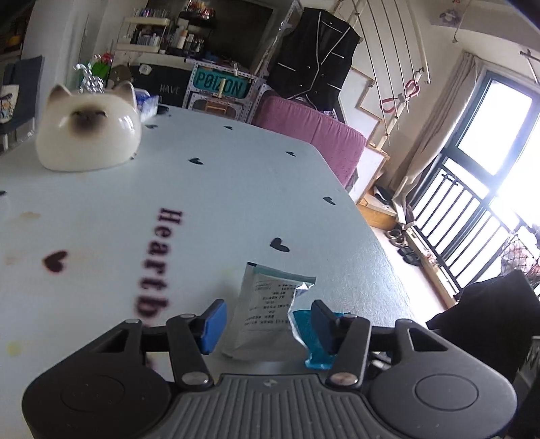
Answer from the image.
Prompt: how far apart the spot at column 294, row 65 and the spot at column 343, row 268
[A] 1.44 m
[B] 0.88 m
Response: [A] 1.44 m

Prompt: Give me the range from the camera to the spot at column 287, row 85.
[A] 0.77 m
[B] 1.32 m
Response: [B] 1.32 m

Prompt: Let me know whether the spot at column 343, row 268 is farther from the camera than 0.6 m.
[A] Yes
[B] No
Response: [B] No

Prompt: Distance from the spot at column 403, row 205 to the spot at column 287, row 85?
[A] 1.75 m
[B] 1.12 m
Response: [A] 1.75 m

Prompt: Estimate, in the real 3D scene, the distance from the spot at column 192, row 271 to the spot at column 401, row 183.
[A] 1.47 m
[B] 0.46 m
[C] 0.83 m
[D] 2.60 m
Response: [D] 2.60 m

Prompt: What's the distance to the spot at column 401, row 183 from the camera position?
[A] 0.58 m
[B] 2.29 m
[C] 1.16 m
[D] 0.29 m
Response: [B] 2.29 m

Prompt: What's the camera depth reading for the spot at column 294, row 65?
[A] 0.72 m
[B] 0.25 m
[C] 0.42 m
[D] 1.22 m
Response: [D] 1.22 m

Prompt: Compute the depth of the spot at column 138, row 269 in camera coordinates.
[A] 0.44 m
[B] 0.96 m
[C] 0.21 m
Response: [C] 0.21 m

